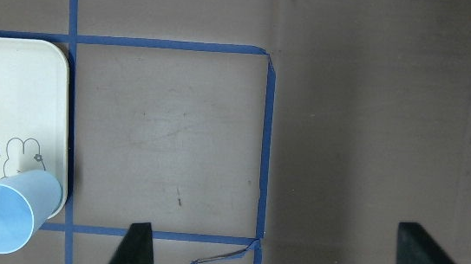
### Gripper shoves the cup at 11,208 sideways, camera view: which way does it go, left or right?
Left

### Which of left or right would make the claim 'the cup at 11,208 isn't on the gripper's ___' the truth, judging by the camera view?
Right

